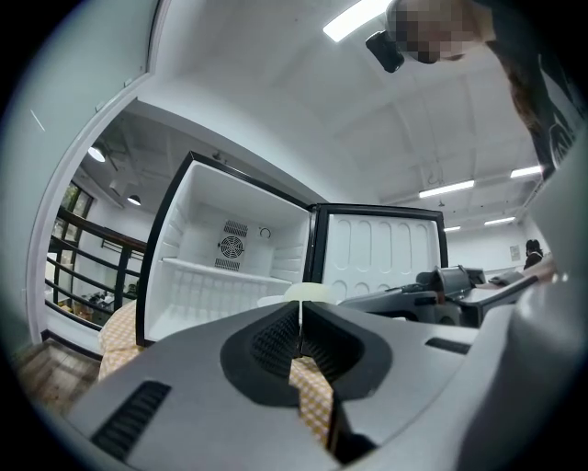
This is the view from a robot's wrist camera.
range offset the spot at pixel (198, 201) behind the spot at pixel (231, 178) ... 10.8 centimetres
